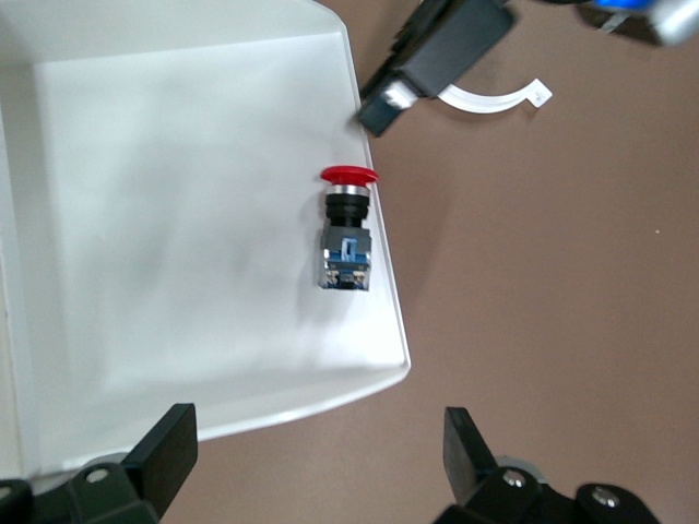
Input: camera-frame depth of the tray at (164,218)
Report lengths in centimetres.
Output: Roughly 29 centimetres from the viewpoint.
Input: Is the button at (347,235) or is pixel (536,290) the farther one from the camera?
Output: It's pixel (536,290).
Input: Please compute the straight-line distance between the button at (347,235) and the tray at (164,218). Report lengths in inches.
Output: Best guess: 5 inches.
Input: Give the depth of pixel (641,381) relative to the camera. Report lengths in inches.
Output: The camera is 18 inches from pixel (641,381).
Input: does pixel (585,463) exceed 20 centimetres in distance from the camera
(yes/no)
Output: Yes.
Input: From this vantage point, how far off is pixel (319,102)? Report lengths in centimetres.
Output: Maybe 30 centimetres.
